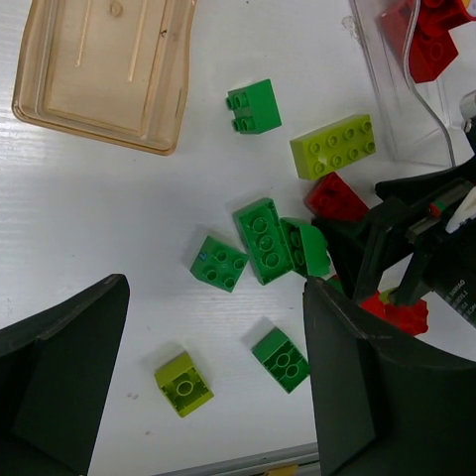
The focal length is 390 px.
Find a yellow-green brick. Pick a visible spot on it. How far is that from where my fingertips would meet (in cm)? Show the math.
Where the fingertips would meet: pixel (207, 285), depth ≈ 14.9 cm
Yellow-green brick: pixel (327, 149), depth ≈ 29.7 cm
Ahead = object depth - fingertip depth = 29.7 - 14.9 = 14.8 cm
Right of the fingertips ≈ 8.6 cm
Down from the fingertips ≈ -8.7 cm
Total distance = √(ahead² + right² + down²) = √(14.8² + 8.6² + (-8.7)²) = 19.2 cm
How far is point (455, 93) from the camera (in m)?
0.351
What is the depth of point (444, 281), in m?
0.228
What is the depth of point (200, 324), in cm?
31.7
